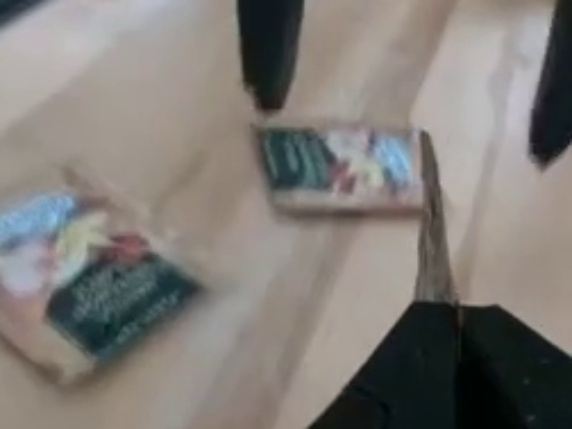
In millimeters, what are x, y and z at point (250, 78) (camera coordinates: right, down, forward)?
(-6, -25, 136)

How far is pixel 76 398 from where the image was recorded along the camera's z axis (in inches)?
8.55

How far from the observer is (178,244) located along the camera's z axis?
0.26m

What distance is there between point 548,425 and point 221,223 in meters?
0.22

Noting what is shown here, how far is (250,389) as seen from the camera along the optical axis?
0.23 metres

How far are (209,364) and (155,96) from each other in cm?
14.1

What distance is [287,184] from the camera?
297 millimetres

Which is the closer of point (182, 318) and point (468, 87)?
point (182, 318)

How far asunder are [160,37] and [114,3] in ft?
0.12

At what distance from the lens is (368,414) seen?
0.07m

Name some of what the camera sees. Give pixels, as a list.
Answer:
- edge-on held sachet (430, 237)

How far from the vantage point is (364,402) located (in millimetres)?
72

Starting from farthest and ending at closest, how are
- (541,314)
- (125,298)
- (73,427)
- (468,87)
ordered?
(468,87) → (541,314) → (125,298) → (73,427)

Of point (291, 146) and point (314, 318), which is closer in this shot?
point (314, 318)

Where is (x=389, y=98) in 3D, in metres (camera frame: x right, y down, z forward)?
(0.053, -0.058, 0.367)

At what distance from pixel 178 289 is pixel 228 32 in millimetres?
180

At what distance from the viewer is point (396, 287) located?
272 mm

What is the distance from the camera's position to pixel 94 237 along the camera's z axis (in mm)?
256
